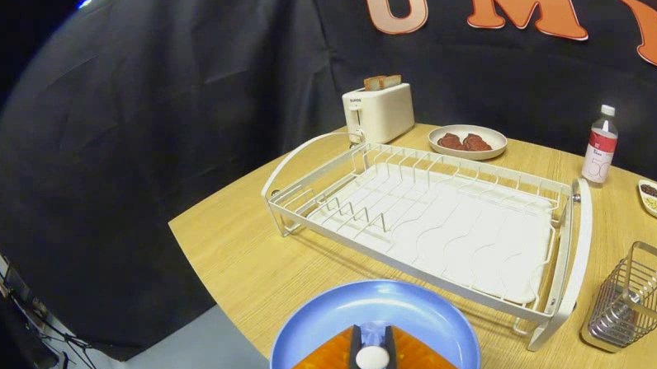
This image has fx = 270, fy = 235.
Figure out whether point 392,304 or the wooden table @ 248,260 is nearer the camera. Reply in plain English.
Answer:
Of the two, the wooden table @ 248,260 and point 392,304, the one nearest the camera is point 392,304.
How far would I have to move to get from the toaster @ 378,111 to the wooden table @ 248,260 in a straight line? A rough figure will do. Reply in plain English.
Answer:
From the toaster @ 378,111 to the wooden table @ 248,260 it is 18 in.
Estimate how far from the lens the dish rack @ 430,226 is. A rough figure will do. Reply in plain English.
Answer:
From where the picture was taken, the dish rack @ 430,226 is about 14 in away.
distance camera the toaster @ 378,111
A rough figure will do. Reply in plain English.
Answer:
Looking through the camera, the toaster @ 378,111 is about 24 in away.
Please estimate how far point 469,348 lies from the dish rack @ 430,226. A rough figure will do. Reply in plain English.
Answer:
The estimated distance from the dish rack @ 430,226 to point 469,348 is 8 in.
